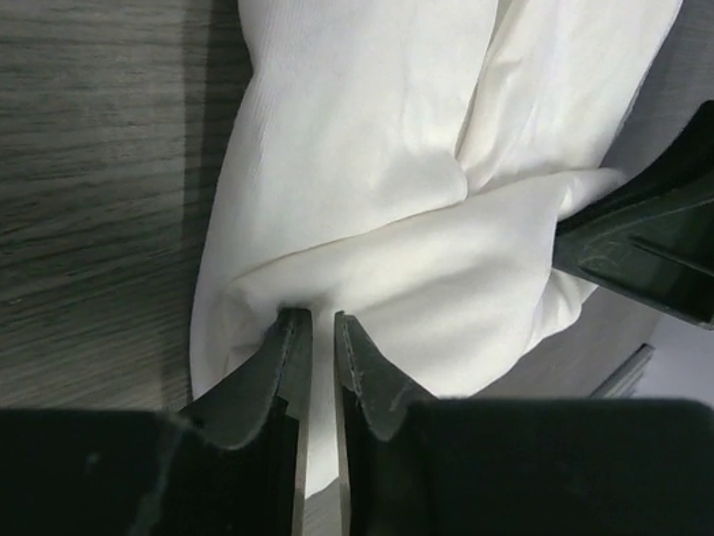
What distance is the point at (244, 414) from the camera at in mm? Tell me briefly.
About 77 mm.
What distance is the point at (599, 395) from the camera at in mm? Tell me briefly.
About 596 mm.
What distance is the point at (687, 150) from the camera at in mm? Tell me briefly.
About 262 mm.
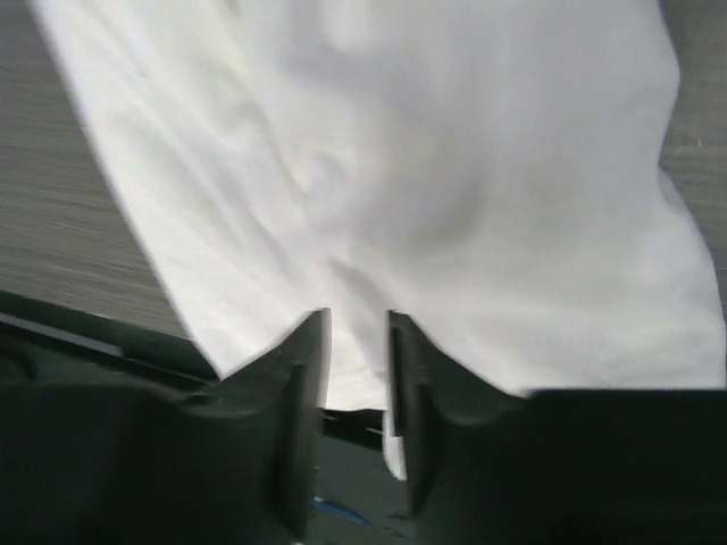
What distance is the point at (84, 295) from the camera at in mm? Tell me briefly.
About 262 mm.
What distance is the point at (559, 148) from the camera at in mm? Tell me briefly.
About 147 mm.
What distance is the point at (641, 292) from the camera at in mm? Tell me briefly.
About 159 mm.
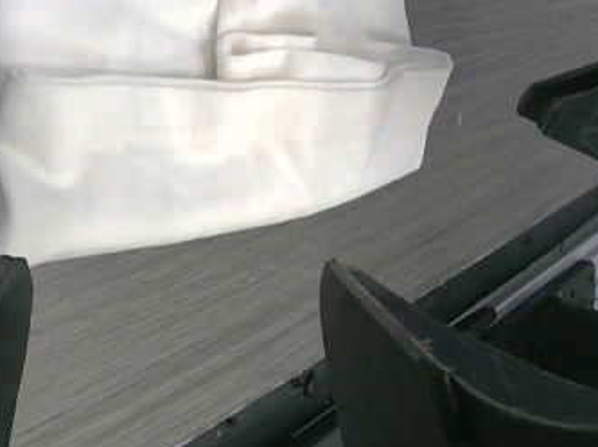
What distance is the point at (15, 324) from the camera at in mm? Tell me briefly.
About 130 mm.
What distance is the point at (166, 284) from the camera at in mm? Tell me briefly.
About 279 mm.
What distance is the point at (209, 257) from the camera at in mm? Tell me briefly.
About 295 mm.
